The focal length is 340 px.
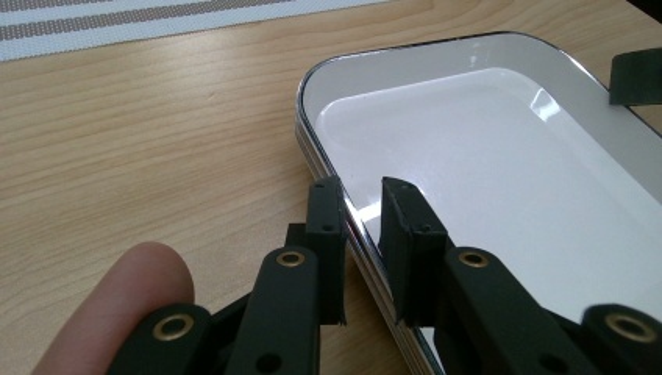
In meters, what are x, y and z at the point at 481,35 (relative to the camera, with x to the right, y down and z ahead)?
(0.078, -0.079, 0.174)

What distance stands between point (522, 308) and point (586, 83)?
0.554 feet

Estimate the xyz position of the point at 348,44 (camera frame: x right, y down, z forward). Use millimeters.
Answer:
(10, -85, 201)

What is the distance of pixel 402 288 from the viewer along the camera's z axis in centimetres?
7.7

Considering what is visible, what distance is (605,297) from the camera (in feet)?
0.410

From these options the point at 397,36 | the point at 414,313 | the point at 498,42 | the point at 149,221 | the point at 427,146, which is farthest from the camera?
the point at 397,36

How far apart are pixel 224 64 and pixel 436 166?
11.7cm

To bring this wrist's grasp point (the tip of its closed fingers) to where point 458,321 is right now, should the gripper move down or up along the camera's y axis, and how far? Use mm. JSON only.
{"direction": "down", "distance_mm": 18}

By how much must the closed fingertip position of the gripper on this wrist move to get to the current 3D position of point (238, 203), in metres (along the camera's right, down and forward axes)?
(-0.046, -0.001, 0.021)

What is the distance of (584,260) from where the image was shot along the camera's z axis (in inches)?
5.37

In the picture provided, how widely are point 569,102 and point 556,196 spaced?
5.9cm

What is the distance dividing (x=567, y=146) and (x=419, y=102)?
83mm

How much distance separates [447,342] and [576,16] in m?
0.320

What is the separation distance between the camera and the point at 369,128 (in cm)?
15.2

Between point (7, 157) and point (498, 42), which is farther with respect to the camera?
point (498, 42)

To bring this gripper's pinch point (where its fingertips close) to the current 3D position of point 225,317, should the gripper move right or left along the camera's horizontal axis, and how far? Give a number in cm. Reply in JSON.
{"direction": "left", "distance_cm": 3.0}

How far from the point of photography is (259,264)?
12.3cm

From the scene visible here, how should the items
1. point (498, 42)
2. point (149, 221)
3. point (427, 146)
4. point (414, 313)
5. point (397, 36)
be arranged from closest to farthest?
point (414, 313), point (149, 221), point (427, 146), point (498, 42), point (397, 36)

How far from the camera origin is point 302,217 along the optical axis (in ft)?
0.446

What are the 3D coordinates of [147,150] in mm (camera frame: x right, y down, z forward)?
(-76, -15, 140)

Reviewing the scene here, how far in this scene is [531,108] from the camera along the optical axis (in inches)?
7.30

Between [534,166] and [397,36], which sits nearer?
[534,166]

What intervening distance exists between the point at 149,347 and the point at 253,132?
115 millimetres

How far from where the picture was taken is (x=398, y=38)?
0.214m

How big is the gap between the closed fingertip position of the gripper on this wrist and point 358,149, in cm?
3.7

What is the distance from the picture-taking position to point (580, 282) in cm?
12.8
